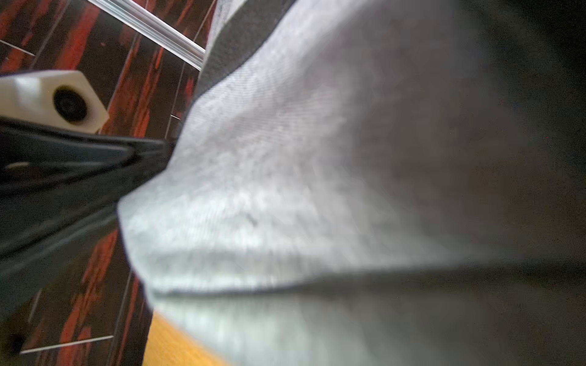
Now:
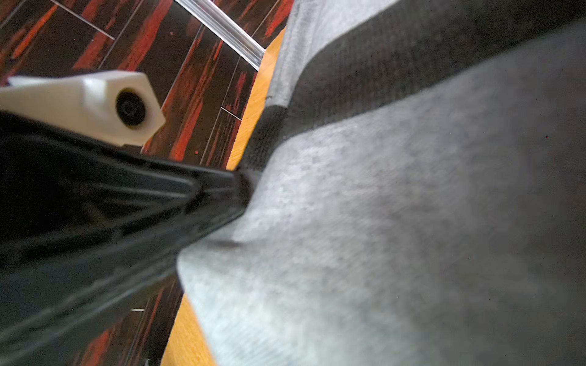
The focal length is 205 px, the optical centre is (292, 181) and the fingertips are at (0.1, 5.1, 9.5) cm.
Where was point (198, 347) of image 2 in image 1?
[172, 351]
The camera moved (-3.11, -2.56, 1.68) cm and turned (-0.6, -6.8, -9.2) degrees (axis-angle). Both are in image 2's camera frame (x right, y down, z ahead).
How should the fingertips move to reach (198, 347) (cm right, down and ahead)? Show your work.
Same point in image 1: (172, 351)
Lens distortion: small
Without the rotation = (172, 351) rotated by (0.6, 6.8, 9.2) degrees = (180, 319)
Disparity in y = 319 − 347 = -28 px
Pixels from centre = 319 − 181 = 138 px
Depth = (focal length × move down − pixels from centre × move ahead) / disparity = (205 × (-2.56) − 138 × 1.68) / (-28) = (-524.8 − 231.84) / (-28) = -756.64 / (-28) = 27.0 cm
Right of the camera ≈ -12.4 cm
Down from the camera ≈ 20.3 cm
From the fingertips = (right, down, depth) − fingertips = (-12.4, 20.3, 27.0) − (0.1, 5.1, 9.5) = (-12.5, 15.2, 17.5) cm
Is that point where the fingertips would close? no
